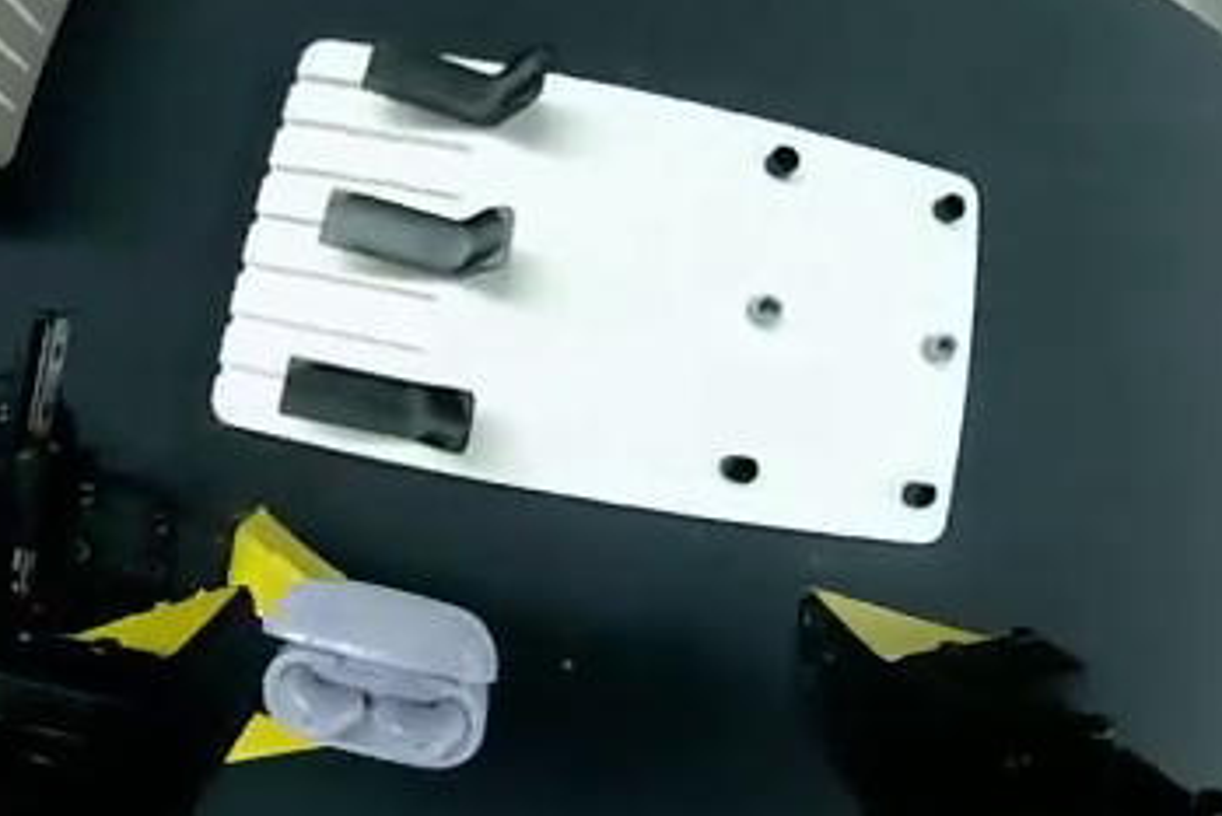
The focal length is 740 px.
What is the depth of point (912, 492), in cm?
26.2
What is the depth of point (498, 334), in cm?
27.2
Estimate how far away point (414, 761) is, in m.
0.138
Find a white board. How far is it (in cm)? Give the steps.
Location: (691, 309)
Endpoints: (575, 494), (648, 94)
Size in the image = √((648 - 575)² + (494 - 94)²) = 407 px
True size ≈ 15.9 cm
Distance = focal length · true size / size in the image = 740 · 15.9 / 407 = 28.9 cm
